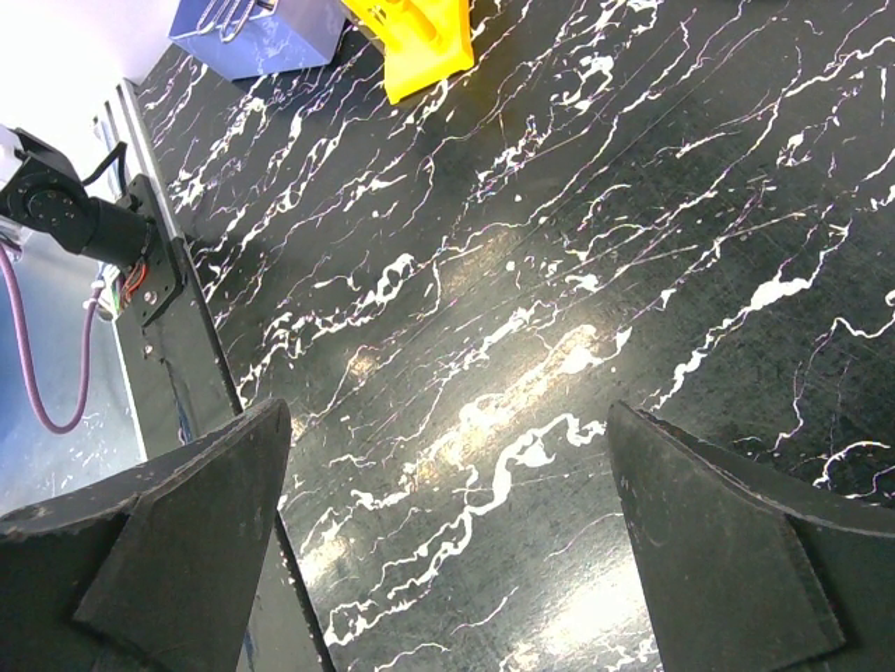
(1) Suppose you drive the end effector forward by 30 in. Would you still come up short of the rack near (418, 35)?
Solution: No.
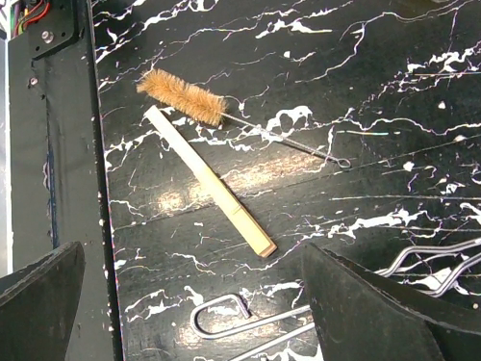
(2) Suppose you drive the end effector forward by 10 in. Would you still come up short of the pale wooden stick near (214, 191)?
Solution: No.
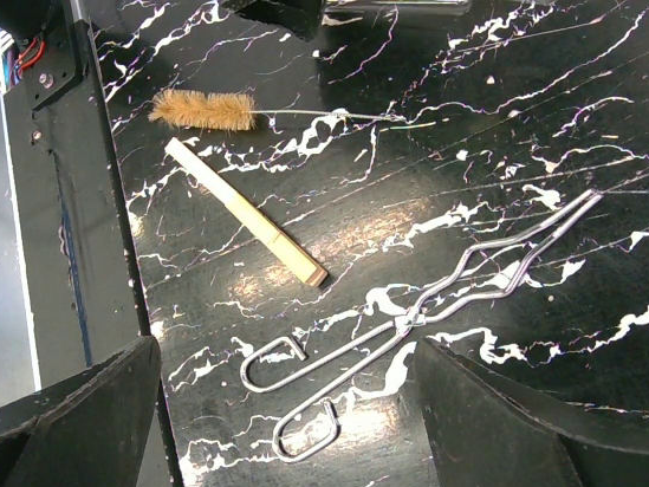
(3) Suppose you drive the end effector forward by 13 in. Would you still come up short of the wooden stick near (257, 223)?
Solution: No.
